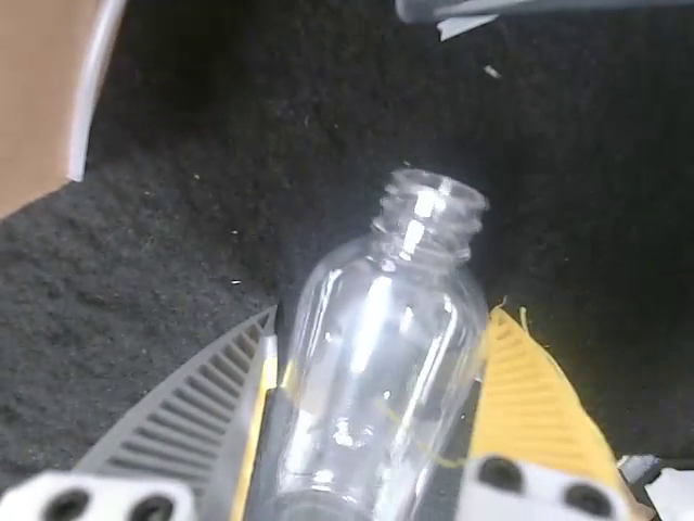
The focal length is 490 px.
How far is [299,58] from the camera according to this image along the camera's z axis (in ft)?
0.379

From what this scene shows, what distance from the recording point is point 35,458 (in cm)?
16.4

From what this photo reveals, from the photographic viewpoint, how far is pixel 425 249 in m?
0.108

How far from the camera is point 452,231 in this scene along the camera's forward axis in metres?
0.108

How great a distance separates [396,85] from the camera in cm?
11.5

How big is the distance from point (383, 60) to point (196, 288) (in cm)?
7.7

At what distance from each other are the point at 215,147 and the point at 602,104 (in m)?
0.092

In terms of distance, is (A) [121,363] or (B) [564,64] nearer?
(B) [564,64]

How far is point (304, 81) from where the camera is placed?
4.62 inches

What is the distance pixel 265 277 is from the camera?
0.134 metres

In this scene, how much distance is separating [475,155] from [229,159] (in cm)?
6.1

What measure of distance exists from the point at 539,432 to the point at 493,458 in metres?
0.014

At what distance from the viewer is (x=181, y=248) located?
133 mm

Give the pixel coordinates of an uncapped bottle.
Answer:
(381, 368)

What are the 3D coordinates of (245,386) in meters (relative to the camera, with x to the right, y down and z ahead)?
(-0.018, 0.028, 0.103)

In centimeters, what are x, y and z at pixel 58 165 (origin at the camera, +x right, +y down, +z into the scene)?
(-6.0, -1.9, 10.7)
